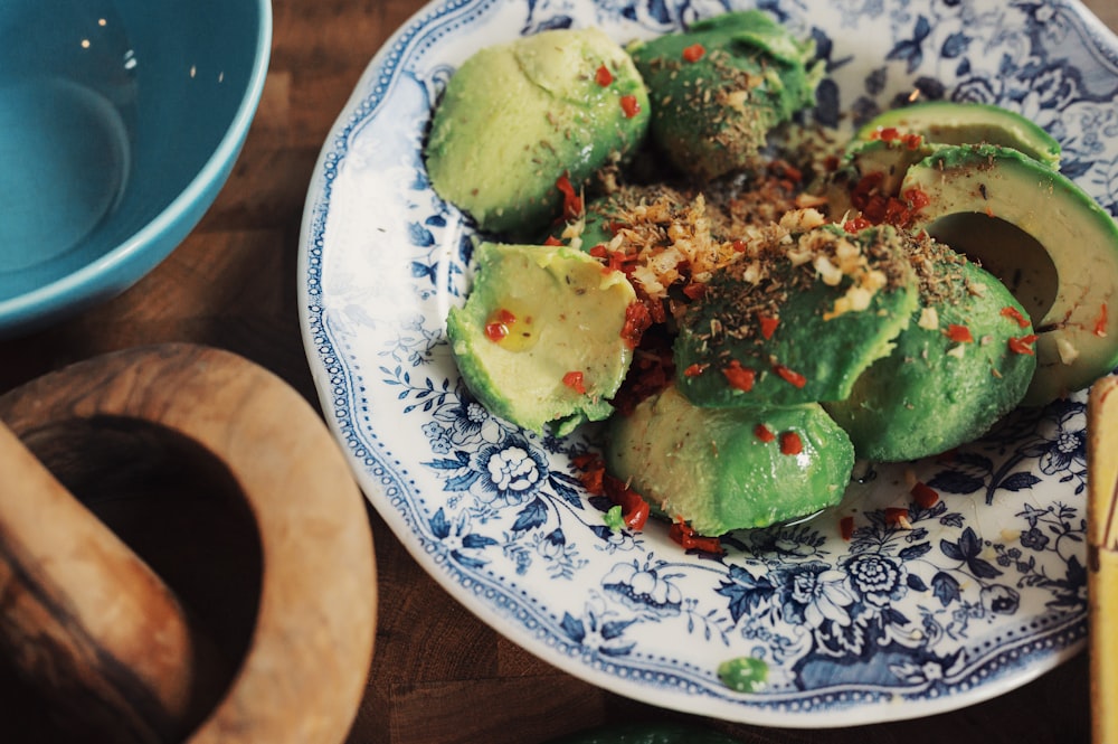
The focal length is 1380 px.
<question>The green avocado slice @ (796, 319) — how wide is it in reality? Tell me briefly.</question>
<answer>Around 0.049 m across.</answer>
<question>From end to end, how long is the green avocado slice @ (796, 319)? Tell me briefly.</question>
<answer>Around 0.077 m, longest side.</answer>
